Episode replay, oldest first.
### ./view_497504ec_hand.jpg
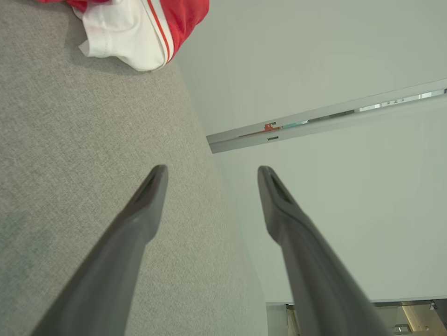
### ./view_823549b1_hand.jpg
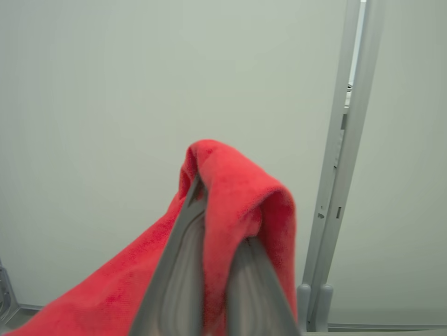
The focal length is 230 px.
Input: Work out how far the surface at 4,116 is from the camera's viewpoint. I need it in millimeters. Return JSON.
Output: {"value_mm": 536}
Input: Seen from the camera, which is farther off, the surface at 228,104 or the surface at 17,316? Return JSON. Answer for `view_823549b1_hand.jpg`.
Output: {"value": "surface at 17,316"}
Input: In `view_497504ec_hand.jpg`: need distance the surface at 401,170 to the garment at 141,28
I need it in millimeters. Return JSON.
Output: {"value_mm": 898}
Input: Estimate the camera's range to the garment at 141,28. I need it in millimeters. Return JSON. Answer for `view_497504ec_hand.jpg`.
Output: {"value_mm": 198}
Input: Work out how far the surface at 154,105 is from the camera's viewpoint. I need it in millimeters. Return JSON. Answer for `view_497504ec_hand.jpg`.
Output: {"value_mm": 270}
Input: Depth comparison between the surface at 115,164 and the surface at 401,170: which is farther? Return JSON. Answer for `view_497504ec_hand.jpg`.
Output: {"value": "surface at 401,170"}
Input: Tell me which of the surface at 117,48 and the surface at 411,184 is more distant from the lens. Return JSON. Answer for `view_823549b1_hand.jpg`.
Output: {"value": "surface at 411,184"}
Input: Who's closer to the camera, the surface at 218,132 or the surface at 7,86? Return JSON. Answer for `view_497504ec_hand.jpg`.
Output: {"value": "surface at 7,86"}
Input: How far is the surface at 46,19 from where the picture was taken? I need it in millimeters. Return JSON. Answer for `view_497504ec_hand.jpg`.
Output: {"value_mm": 151}
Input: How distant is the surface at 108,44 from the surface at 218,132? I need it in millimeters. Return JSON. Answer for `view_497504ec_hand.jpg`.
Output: {"value_mm": 629}
